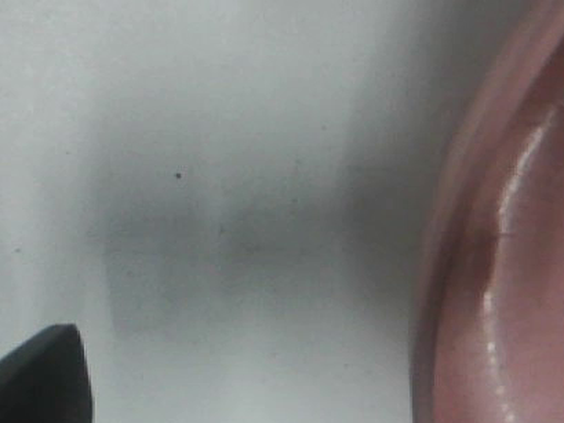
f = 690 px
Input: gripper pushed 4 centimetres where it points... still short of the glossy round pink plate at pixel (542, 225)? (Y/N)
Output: N.
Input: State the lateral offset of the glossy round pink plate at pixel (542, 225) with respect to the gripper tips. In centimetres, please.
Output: Estimate: 4.3 centimetres right.
